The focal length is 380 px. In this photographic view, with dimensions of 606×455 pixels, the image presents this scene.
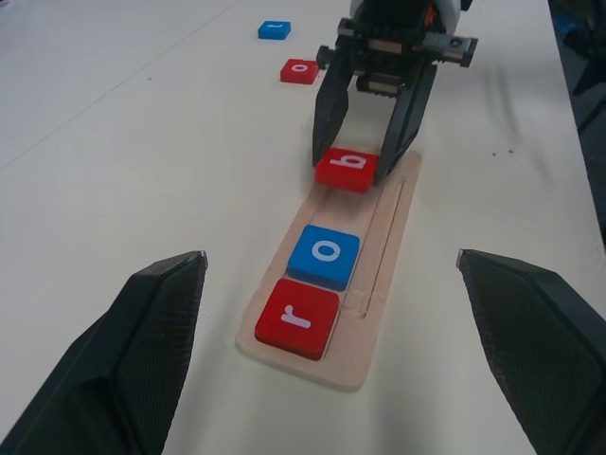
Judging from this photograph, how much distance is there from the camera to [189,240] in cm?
21.1

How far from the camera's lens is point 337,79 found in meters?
0.22

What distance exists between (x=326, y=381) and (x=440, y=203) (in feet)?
0.42

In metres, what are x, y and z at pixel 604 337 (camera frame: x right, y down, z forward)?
(0.050, 0.017, 0.061)

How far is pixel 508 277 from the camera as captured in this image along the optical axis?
0.265 ft

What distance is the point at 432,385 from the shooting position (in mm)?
156

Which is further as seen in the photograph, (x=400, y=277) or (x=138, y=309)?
(x=400, y=277)

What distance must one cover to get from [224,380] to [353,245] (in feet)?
0.29

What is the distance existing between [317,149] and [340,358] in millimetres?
117

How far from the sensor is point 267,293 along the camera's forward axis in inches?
7.27

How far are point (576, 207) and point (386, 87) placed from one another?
0.450 ft

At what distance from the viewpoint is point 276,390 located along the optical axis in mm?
156

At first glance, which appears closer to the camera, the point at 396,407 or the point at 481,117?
the point at 396,407

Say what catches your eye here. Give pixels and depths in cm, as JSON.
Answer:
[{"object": "wooden tray", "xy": [379, 237], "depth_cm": 20.5}]

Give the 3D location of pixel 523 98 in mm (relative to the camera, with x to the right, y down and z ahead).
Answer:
(184, -115, 308)

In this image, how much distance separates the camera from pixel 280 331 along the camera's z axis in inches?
6.44

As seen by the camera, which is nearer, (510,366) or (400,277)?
(510,366)

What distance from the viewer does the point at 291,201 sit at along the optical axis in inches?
8.99
